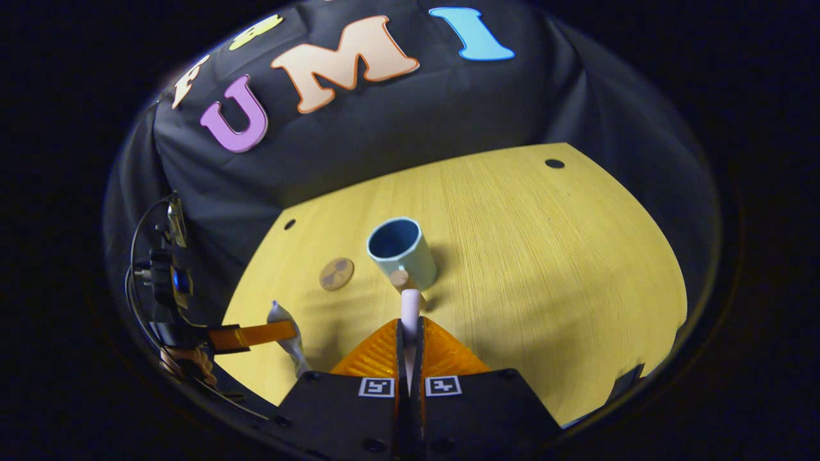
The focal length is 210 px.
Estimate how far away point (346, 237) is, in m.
0.47
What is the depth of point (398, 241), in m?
0.31
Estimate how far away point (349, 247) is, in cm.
43.6
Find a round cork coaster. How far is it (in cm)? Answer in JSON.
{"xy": [337, 273], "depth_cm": 38.4}
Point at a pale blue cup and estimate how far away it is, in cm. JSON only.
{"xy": [397, 244], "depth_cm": 31.1}
